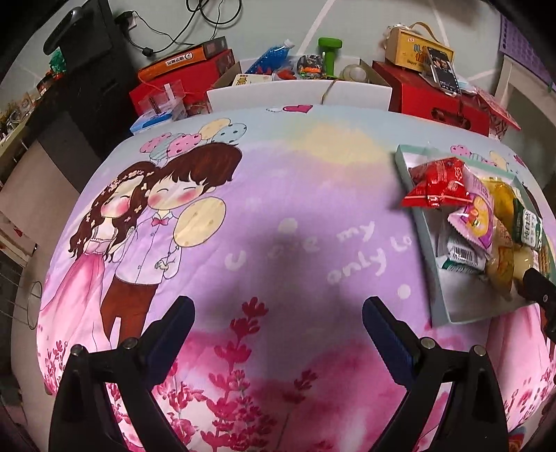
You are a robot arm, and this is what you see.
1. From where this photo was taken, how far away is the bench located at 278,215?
22.6 centimeters.
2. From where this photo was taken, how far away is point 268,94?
37.9 centimeters.
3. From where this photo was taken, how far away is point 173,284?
19.9 centimeters.
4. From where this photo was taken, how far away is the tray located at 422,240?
18.3 centimeters.
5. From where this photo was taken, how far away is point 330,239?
20.6 centimeters.
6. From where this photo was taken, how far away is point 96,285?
20.5 centimeters.
